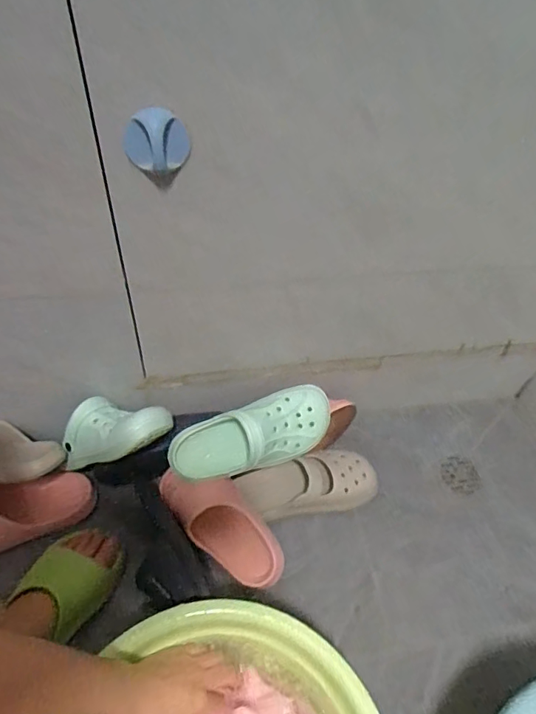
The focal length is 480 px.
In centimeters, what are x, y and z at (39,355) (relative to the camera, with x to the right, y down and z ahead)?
(-32.5, -0.3, 68.6)

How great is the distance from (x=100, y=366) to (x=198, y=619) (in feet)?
1.225

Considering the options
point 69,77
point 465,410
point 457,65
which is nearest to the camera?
point 69,77

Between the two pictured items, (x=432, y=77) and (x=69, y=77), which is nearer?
(x=69, y=77)

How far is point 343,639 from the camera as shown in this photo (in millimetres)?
687

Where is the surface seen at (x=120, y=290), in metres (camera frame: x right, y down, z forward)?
(-0.188, -0.084, 0.615)

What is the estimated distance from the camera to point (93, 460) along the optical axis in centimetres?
71.3

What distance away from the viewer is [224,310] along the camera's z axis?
0.682 meters

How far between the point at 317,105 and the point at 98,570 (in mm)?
668

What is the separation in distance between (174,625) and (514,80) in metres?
0.709

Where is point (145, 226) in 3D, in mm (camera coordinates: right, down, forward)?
(-140, -149, 553)

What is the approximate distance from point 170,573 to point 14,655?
1.145ft

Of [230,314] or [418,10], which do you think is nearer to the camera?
[418,10]

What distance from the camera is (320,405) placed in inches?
29.66

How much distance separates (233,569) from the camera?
69.9cm

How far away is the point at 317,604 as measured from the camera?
0.717m

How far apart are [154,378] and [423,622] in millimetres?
545

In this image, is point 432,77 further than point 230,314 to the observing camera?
No

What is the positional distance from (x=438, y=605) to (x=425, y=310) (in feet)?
1.471

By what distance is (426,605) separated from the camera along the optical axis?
2.388 ft

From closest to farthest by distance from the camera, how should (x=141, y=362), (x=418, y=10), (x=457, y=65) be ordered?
1. (x=418, y=10)
2. (x=457, y=65)
3. (x=141, y=362)

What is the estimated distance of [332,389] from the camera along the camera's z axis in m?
0.853

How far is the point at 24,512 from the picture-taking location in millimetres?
730
